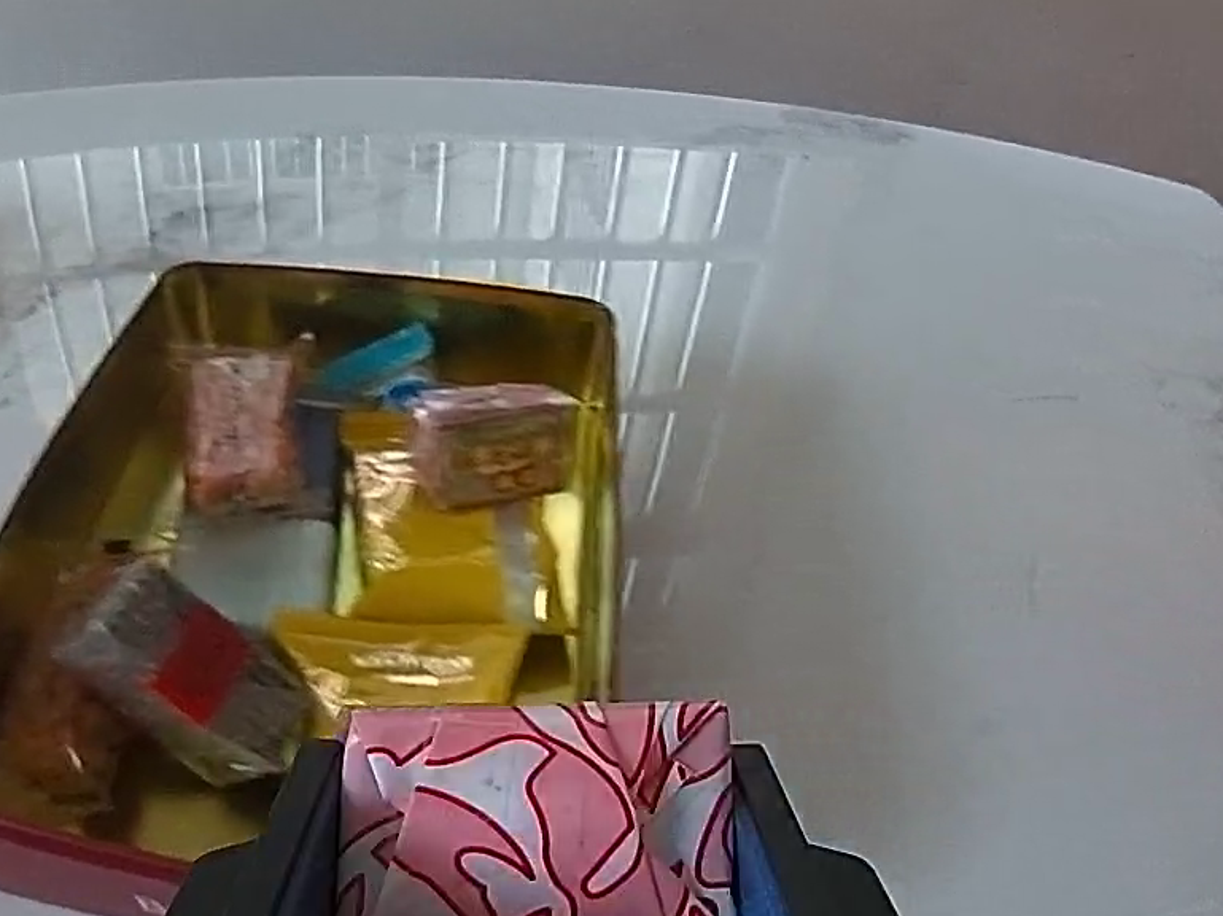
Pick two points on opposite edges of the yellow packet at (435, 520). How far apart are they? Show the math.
True span ≈ 5.8 cm
Edge pixels: (355, 520), (536, 520)
Apparent span = 536 - 355 = 181 px
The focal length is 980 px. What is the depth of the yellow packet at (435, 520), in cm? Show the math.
Depth = focal length × true span / apparent span = 980 × 5.8 / 181 = 31.4 cm
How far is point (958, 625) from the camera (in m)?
0.330
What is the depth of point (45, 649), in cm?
26.0
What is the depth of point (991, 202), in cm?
60.5
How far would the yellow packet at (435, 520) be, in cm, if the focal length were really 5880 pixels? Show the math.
Depth = focal length × true span / apparent span = 5880 × 5.8 / 181 = 188.4 cm
